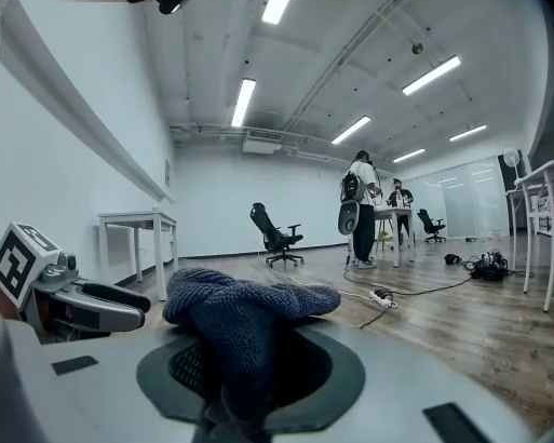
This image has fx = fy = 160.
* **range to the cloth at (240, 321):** 7 cm
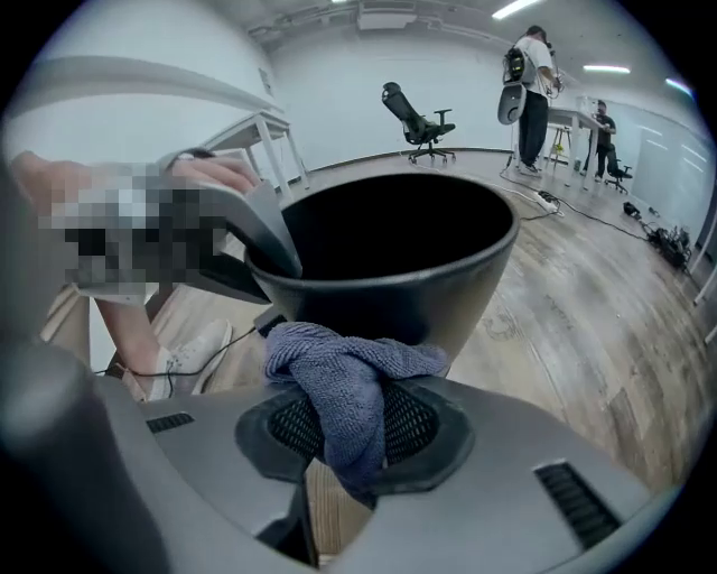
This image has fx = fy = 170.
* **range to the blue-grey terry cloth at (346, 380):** 7 cm
